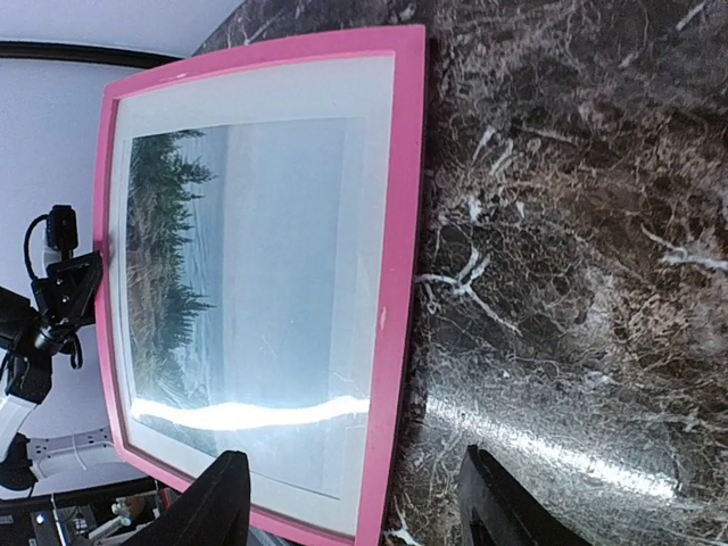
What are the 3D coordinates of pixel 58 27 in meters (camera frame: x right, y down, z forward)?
(-0.569, -0.474, 0.495)

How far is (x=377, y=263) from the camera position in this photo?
256mm

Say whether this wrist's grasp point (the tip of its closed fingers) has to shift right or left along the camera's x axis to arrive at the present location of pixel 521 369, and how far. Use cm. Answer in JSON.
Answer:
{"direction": "right", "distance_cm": 9.5}

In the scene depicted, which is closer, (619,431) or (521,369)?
(619,431)

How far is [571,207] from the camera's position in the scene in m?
0.178

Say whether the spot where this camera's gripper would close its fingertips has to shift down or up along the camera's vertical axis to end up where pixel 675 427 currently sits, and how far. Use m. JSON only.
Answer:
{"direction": "down", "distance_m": 0.023}

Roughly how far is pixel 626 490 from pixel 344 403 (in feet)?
0.662

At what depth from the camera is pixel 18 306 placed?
0.344 metres

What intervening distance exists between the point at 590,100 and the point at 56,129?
0.891m

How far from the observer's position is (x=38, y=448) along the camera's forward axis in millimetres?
470

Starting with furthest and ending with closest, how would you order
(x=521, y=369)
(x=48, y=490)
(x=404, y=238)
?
(x=48, y=490)
(x=404, y=238)
(x=521, y=369)

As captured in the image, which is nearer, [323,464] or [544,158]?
[544,158]

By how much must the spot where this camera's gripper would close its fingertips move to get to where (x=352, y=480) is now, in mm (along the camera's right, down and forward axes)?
(-2, 116, 192)

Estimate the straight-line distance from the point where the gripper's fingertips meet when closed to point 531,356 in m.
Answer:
0.145

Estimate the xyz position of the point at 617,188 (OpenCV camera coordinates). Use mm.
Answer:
(129, -42, 158)

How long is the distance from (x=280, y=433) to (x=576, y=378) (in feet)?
0.784

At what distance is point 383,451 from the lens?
266 millimetres

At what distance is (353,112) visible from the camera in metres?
0.254

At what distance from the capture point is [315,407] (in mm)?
293

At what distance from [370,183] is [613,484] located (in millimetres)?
237

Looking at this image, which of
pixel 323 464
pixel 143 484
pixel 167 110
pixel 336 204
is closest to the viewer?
pixel 336 204

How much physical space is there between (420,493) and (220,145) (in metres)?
0.326

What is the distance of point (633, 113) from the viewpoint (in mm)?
146

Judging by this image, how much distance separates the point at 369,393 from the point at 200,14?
0.664 meters

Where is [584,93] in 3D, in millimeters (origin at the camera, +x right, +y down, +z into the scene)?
(121, -94, 165)

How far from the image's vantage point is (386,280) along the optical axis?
0.825ft

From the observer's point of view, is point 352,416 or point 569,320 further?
point 352,416
